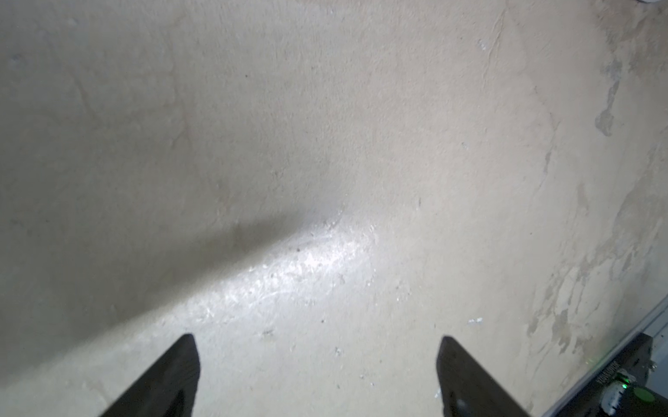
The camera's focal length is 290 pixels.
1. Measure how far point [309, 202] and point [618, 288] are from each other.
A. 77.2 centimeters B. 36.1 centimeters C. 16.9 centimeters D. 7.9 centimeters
B
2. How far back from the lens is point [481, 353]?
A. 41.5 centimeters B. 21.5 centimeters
B
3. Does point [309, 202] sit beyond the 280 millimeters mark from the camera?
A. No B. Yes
A
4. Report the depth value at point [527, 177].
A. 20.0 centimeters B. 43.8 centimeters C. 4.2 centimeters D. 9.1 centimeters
A
